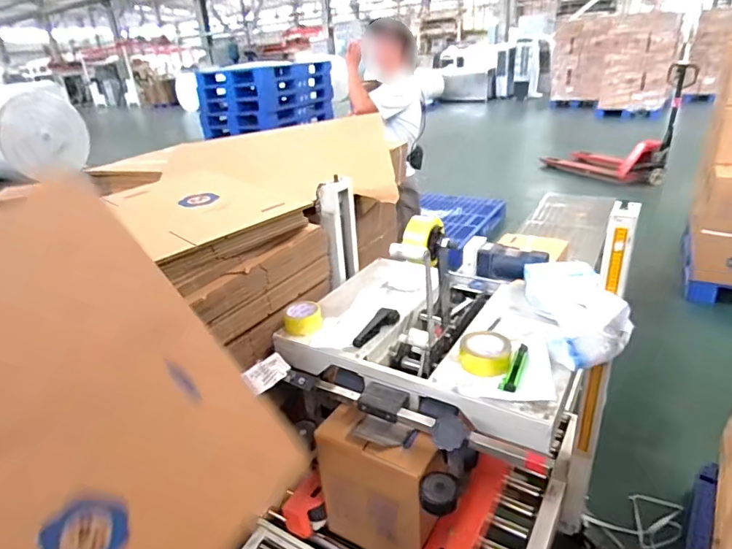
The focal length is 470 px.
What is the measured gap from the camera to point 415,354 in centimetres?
120.3

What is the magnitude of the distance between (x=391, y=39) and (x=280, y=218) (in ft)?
5.191

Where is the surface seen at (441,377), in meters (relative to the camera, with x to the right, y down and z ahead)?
(0.159, 0.217, 0.994)

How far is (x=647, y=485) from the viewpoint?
1797 mm

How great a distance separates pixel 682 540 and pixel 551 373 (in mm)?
1115

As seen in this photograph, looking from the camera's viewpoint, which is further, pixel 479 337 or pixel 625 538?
pixel 625 538

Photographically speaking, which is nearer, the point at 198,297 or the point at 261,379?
the point at 198,297

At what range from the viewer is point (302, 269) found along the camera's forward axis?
129.5 cm

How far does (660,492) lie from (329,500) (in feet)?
4.638

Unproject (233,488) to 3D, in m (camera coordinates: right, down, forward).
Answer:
(-0.201, 0.326, 0.716)

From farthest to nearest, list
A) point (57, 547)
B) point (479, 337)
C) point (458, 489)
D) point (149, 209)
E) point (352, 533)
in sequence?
point (149, 209) > point (352, 533) > point (479, 337) > point (458, 489) > point (57, 547)

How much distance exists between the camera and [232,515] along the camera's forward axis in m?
0.717

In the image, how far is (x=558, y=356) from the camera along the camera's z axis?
39.80 inches

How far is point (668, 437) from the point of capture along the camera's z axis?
209.5cm

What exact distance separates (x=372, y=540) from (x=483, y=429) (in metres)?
0.421

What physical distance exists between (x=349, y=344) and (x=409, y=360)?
17.6cm

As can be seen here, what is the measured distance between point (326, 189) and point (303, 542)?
0.913 meters

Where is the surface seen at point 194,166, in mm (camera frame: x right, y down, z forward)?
(-516, -324, 1416)

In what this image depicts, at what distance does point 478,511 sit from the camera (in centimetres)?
110.7

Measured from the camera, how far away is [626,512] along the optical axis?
5.954 feet

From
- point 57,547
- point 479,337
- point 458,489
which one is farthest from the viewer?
point 479,337

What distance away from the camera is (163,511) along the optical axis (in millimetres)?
658

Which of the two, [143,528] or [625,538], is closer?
[143,528]
